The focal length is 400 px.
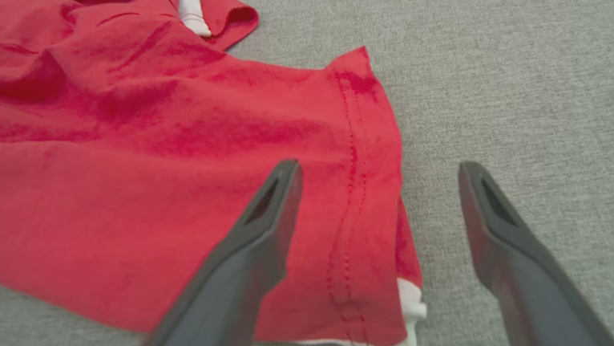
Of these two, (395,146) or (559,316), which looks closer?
(559,316)

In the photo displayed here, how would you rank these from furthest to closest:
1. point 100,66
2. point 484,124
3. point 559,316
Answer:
1. point 100,66
2. point 484,124
3. point 559,316

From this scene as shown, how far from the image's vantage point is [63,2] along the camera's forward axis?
21.8 centimetres

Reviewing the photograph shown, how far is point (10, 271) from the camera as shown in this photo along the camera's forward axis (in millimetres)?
151

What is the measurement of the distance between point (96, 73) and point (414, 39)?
146mm

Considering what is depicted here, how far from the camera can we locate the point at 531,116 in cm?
15.0

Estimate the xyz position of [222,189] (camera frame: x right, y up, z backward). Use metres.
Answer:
(-0.028, -0.006, -0.144)

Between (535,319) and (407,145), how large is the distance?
0.100m

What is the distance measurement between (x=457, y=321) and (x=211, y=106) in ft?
0.386

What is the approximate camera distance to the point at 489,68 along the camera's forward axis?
6.65 inches

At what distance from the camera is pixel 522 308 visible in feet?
0.215

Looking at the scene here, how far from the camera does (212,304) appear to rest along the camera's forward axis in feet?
0.222

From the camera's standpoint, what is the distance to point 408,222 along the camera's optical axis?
0.135m

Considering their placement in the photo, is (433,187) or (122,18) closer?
(433,187)

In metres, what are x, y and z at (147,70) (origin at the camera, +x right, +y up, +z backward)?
(-0.069, 0.045, -0.181)

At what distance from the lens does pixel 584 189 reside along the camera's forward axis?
0.419 feet

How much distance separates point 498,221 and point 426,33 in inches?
5.55

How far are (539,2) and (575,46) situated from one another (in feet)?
0.131

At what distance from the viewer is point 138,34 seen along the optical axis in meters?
0.183

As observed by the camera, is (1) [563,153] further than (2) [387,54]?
No

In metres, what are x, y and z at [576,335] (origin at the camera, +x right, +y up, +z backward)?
(0.041, -0.025, -0.057)

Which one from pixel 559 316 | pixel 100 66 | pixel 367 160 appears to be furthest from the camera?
pixel 100 66
